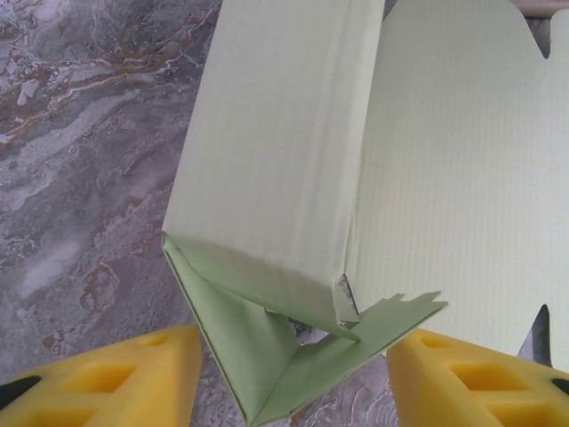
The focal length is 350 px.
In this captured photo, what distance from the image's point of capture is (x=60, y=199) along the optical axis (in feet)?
0.567

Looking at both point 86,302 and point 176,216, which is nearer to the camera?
point 176,216

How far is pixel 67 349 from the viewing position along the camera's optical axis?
0.513ft

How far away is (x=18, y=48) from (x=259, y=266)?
0.710 ft

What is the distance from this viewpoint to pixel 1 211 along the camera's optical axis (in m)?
0.169

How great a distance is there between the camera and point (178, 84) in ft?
0.635

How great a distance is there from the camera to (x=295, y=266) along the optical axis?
6.3 centimetres

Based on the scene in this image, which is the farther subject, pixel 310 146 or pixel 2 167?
pixel 2 167

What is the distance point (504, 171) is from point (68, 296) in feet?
0.771

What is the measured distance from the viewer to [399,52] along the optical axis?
0.686ft

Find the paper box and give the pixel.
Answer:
(276, 160)

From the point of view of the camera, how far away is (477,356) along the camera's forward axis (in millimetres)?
71

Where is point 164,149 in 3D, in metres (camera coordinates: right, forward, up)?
(-0.066, 0.183, 0.034)

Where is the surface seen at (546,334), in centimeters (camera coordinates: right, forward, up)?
(12.9, 17.3, -6.0)

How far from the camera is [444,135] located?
0.645 feet

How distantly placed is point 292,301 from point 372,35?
0.188ft

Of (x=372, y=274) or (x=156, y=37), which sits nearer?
(x=372, y=274)

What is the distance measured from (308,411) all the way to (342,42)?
152 mm
